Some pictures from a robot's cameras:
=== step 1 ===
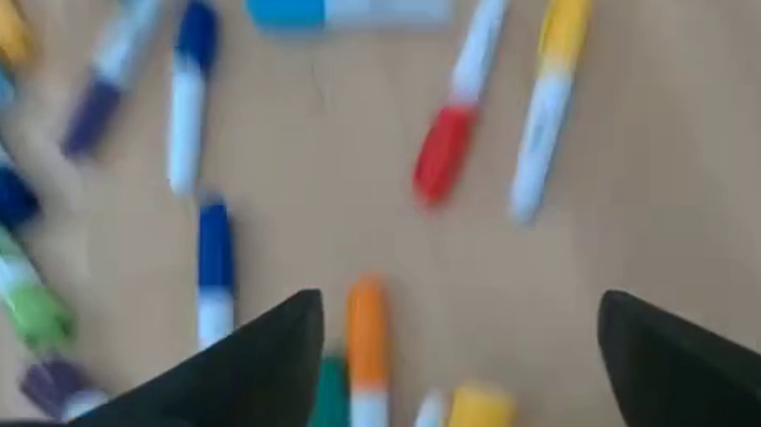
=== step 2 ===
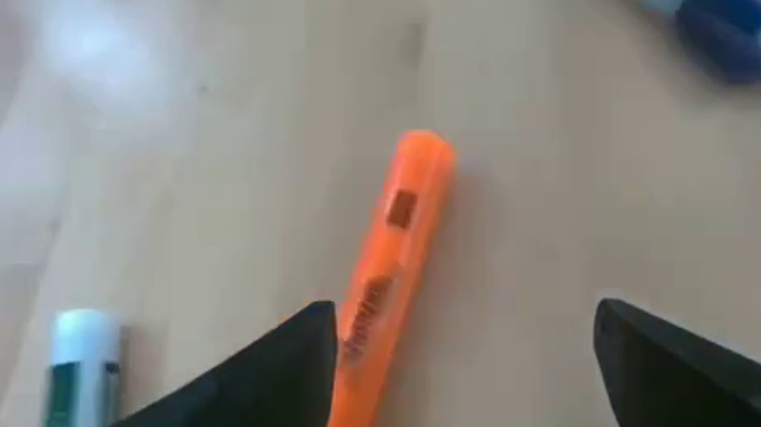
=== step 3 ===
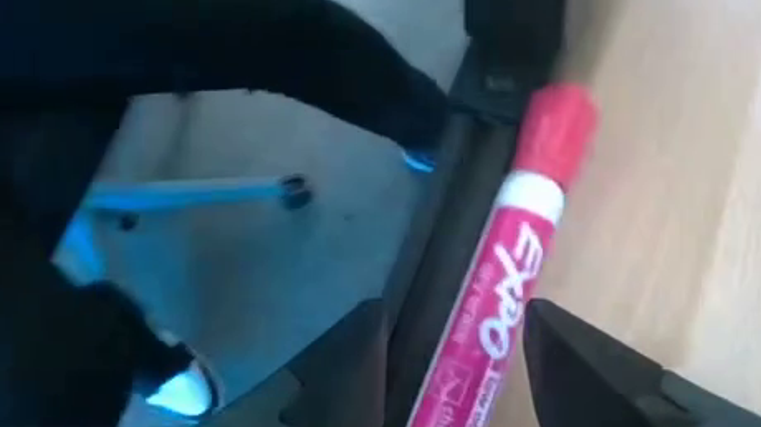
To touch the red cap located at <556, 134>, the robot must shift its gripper 1.1 inches to the right, 1.3 inches up and 1.7 inches forward.
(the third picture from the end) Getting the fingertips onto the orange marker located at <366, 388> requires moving 0.9 inches to the left, 2.0 inches down and 2.0 inches forward.
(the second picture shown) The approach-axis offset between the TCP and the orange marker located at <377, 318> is 1.3 inches.
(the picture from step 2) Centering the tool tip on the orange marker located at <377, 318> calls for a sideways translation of 0.7 inches to the left.
